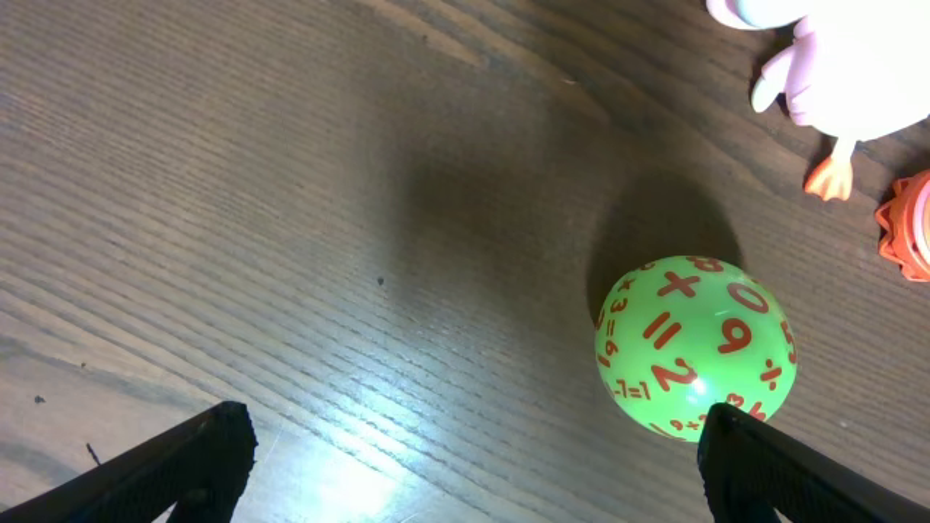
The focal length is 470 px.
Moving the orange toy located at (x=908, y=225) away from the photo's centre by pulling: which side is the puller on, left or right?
Right.
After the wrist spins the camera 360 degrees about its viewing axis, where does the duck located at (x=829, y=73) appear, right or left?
Right.
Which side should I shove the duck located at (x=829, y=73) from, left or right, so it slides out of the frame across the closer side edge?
Left.
